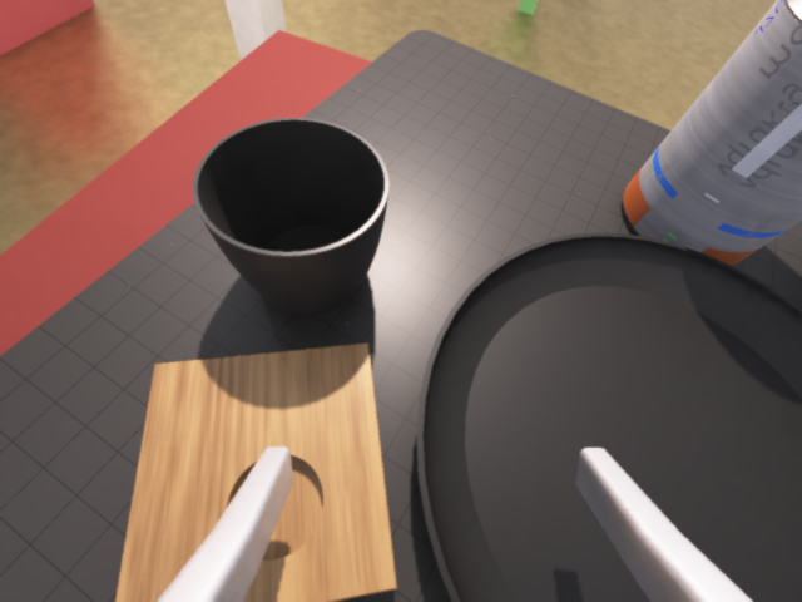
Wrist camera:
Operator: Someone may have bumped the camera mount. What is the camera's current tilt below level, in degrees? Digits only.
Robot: 60
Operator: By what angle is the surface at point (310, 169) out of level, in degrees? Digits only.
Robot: 83
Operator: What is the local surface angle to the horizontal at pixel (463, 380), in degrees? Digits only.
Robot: 24
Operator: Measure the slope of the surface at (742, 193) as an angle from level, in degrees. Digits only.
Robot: 90
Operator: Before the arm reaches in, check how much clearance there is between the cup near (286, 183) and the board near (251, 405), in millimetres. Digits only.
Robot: 17
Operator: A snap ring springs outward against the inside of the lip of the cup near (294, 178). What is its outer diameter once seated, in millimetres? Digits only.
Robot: 66
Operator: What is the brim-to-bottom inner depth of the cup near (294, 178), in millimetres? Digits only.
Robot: 55
